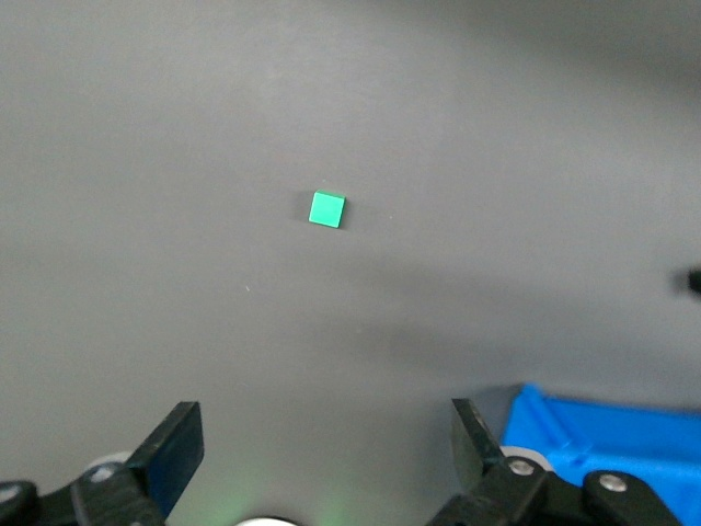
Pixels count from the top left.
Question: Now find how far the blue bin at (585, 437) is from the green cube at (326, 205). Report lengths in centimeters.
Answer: 40.9

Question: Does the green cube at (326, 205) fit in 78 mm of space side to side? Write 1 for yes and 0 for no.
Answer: 1

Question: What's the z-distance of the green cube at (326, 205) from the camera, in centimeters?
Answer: 50.7

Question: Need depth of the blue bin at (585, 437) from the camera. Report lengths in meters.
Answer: 0.494

